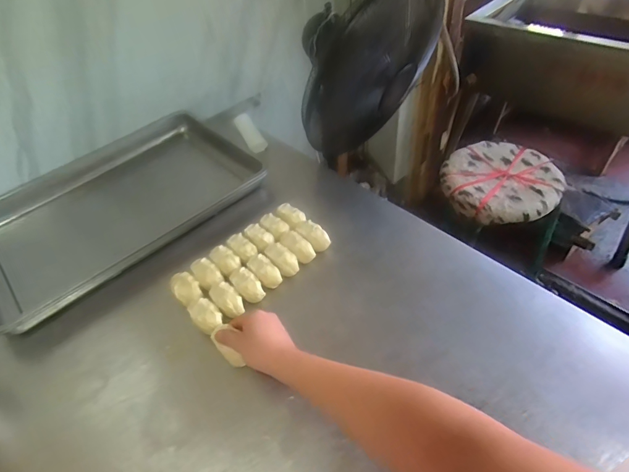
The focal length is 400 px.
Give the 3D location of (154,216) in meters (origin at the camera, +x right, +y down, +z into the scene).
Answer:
(-0.466, -0.057, 1.151)

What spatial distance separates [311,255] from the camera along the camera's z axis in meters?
0.744

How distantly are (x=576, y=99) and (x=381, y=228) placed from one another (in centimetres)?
95.5

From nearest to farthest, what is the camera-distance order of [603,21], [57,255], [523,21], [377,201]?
[377,201] → [57,255] → [603,21] → [523,21]

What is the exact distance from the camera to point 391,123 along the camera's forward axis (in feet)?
4.649

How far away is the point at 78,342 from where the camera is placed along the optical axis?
70.1 cm

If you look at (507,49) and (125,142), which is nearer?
(125,142)

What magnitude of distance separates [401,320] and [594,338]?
11.55 inches

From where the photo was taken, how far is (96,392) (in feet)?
2.056

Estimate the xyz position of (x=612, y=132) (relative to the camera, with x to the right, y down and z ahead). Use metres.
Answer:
(0.986, -0.343, 1.312)

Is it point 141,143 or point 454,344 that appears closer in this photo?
point 454,344

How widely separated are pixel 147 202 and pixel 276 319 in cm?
70.2

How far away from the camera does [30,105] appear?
85.0 cm

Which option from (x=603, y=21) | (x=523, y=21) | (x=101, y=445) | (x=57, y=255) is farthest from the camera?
(x=523, y=21)

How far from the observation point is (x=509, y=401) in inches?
21.56

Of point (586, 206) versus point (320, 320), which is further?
point (586, 206)

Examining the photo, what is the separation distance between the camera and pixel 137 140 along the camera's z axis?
3.431 ft

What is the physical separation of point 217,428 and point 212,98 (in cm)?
87.6

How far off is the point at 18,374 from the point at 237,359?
0.456 m

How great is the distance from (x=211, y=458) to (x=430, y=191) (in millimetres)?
1352

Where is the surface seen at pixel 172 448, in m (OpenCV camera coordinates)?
(-0.195, 0.293, 0.546)

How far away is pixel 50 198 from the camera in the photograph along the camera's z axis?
0.975 m

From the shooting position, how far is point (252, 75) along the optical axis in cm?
116.4
